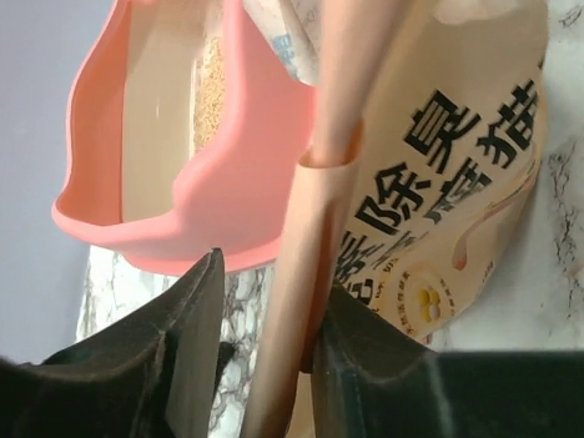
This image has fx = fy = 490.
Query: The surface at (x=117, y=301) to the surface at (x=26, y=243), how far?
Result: 15 centimetres.
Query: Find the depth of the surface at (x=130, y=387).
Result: 7 centimetres.
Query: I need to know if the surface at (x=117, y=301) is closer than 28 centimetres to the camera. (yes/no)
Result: No.
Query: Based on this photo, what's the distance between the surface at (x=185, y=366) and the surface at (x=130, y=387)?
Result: 3 centimetres.
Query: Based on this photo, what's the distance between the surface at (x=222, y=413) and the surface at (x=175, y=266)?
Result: 18 centimetres.
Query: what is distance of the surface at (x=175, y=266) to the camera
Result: 41 centimetres.
